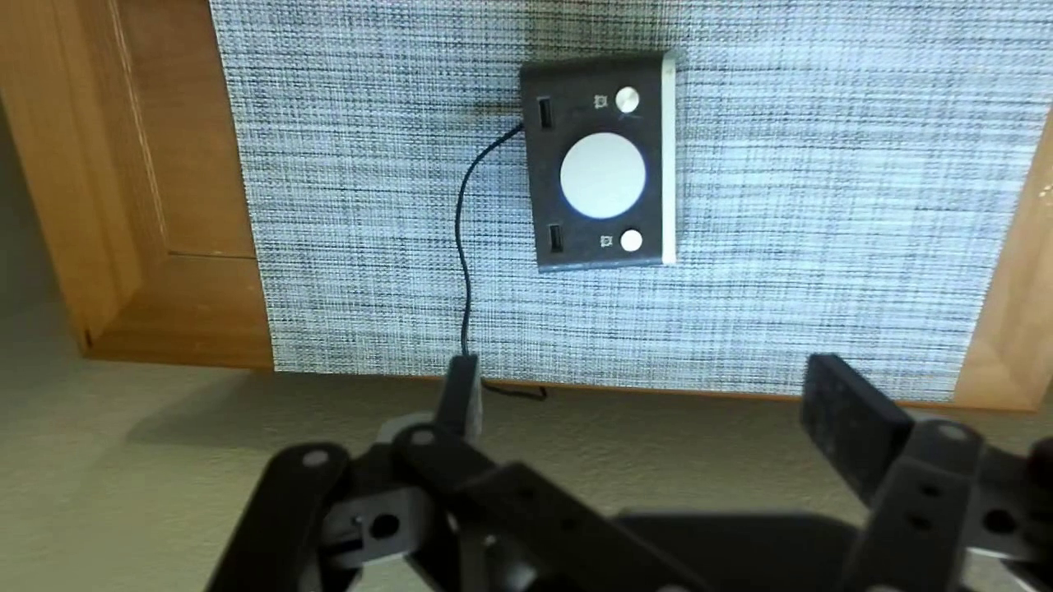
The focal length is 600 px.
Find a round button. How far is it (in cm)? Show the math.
Location: (601, 171)
Edges: (603, 132), (603, 219)
Apparent size = 219 − 132 = 87 px
Actual size ≈ 3.9 cm
Depth = focal length × actual size ÷ apparent size = 600 × 3.9 ÷ 87 = 26.9 cm
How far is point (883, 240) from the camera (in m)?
0.348
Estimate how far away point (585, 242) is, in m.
0.291
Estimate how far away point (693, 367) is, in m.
0.389
